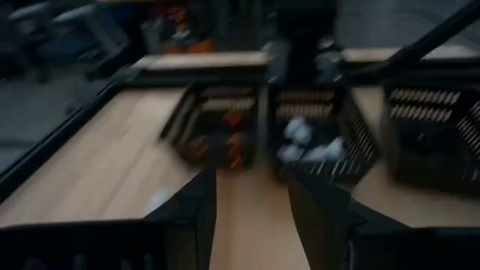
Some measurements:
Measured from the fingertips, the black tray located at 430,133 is 12 in away.
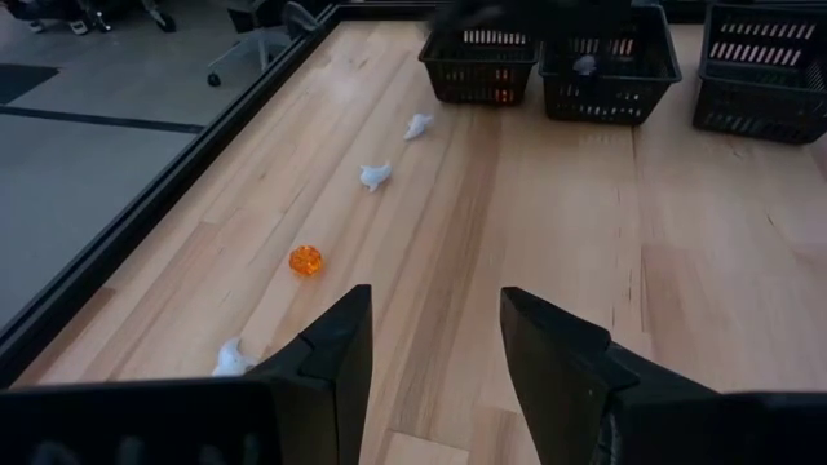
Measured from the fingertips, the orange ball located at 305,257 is 8 in away.
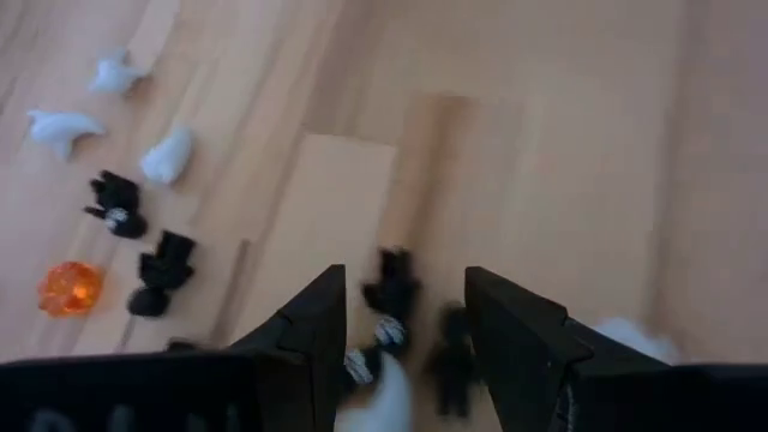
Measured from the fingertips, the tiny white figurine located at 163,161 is 5 in away.
